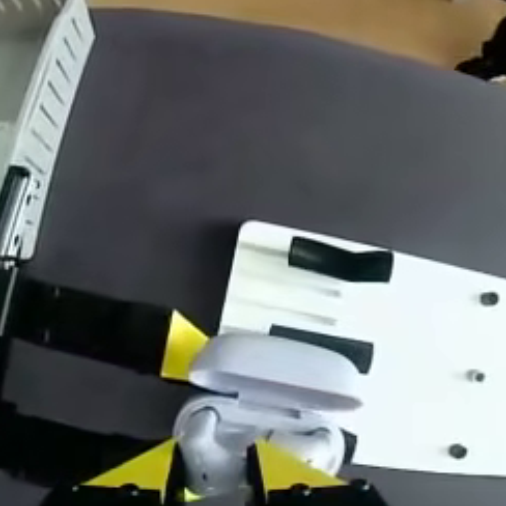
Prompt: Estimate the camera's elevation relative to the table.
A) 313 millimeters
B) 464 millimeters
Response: A

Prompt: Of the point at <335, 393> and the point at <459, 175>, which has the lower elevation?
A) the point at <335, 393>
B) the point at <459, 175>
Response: B

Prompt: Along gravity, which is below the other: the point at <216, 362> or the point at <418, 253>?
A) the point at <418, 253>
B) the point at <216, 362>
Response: A

